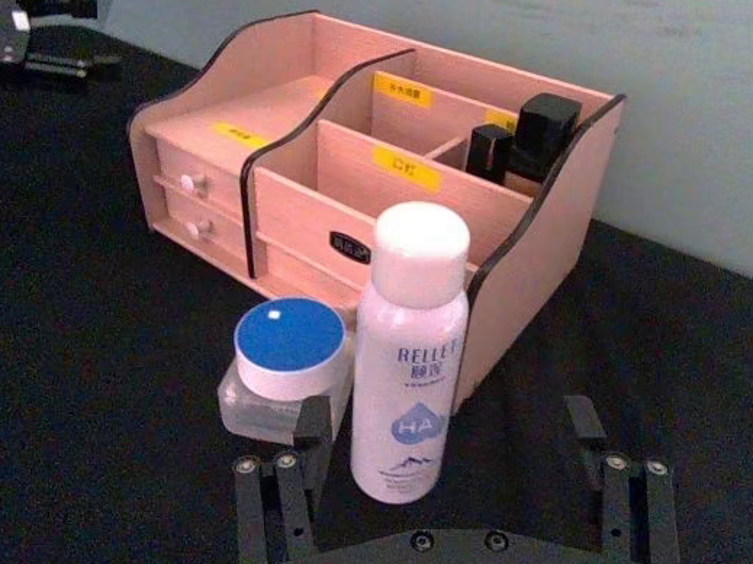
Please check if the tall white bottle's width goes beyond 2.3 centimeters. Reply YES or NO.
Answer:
YES
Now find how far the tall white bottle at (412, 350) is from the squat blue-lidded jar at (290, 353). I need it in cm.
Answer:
about 8.3 centimeters
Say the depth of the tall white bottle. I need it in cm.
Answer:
about 21.2 centimeters
